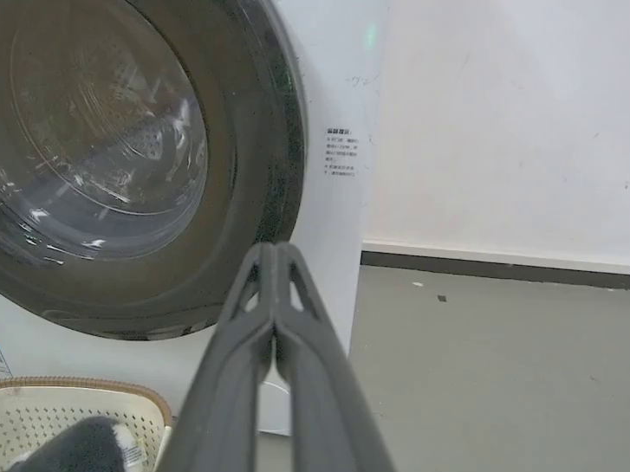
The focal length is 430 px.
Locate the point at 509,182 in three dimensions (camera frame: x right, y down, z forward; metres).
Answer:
(0.407, -0.113, 0.945)

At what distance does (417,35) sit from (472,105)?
0.176 m

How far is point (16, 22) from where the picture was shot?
1.289ft

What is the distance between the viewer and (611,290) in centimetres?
105.0

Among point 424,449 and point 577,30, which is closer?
point 424,449

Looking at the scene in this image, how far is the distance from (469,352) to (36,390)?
744mm

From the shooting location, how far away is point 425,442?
683 mm

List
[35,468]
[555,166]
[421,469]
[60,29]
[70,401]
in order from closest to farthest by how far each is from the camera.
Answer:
[60,29], [35,468], [70,401], [421,469], [555,166]

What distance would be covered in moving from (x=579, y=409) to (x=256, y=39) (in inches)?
30.89

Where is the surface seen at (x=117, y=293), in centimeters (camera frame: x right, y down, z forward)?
(-23.5, 6.9, 48.5)

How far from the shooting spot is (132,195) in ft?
1.635

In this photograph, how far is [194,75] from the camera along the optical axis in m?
0.355

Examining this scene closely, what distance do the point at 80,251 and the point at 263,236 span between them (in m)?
0.257

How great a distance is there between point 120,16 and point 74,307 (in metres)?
0.341

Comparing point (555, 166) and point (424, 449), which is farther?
point (555, 166)

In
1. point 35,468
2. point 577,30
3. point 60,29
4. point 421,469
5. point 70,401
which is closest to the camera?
point 60,29

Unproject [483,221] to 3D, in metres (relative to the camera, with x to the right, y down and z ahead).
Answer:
(0.371, -0.033, 0.994)

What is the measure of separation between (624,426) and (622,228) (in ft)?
1.439

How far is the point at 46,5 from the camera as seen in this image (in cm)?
38.2

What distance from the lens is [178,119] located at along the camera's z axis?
44.9cm

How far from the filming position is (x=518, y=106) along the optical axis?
866mm

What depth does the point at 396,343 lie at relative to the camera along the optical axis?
86.5 centimetres

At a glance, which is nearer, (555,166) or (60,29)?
(60,29)
